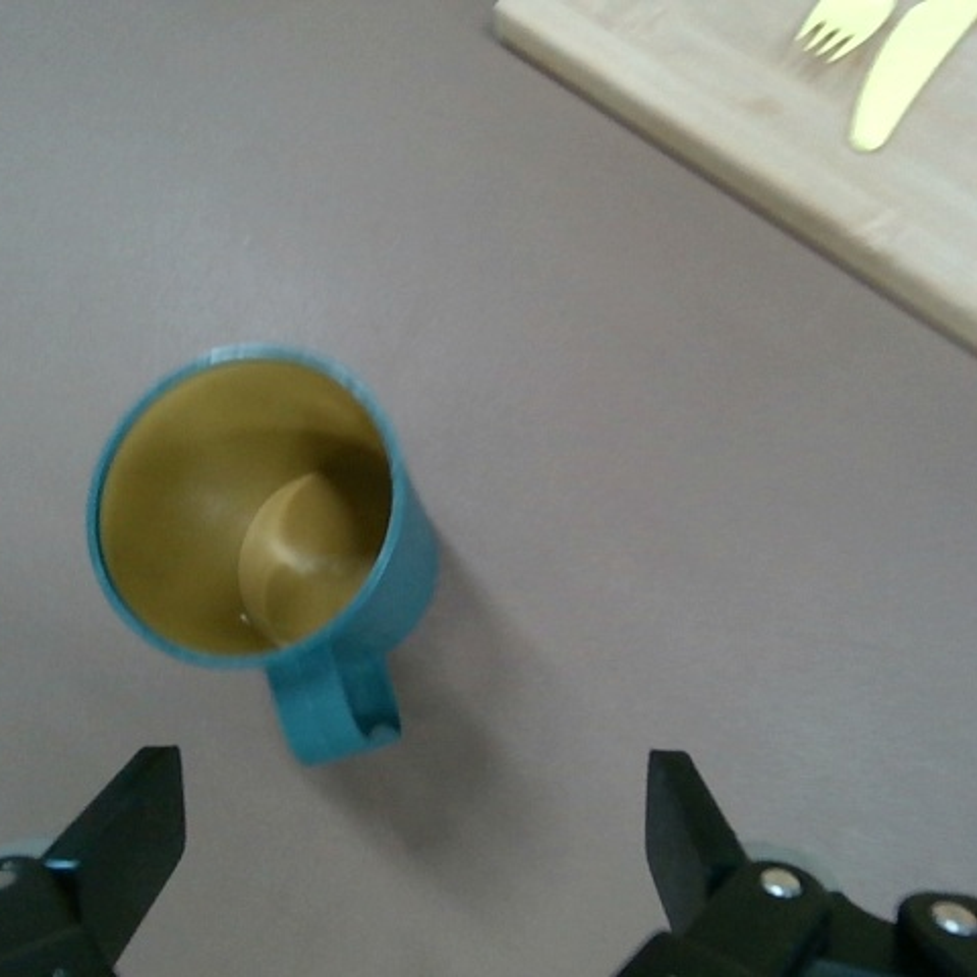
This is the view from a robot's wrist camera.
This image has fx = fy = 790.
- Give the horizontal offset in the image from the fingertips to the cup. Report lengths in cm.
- 6.6 cm to the left
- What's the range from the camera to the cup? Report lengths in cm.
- 29.5 cm
